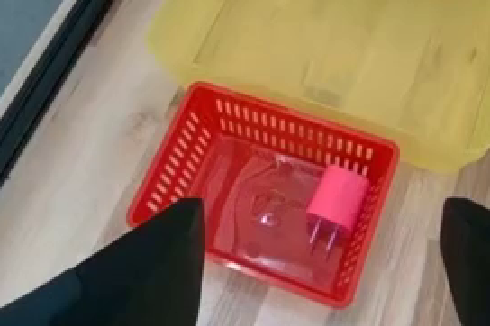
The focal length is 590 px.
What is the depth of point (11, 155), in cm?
45.8
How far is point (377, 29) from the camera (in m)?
0.490
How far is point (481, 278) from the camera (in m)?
0.090
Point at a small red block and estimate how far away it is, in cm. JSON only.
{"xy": [332, 208], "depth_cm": 39.4}
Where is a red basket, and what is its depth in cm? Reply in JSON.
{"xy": [269, 191], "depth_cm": 43.3}
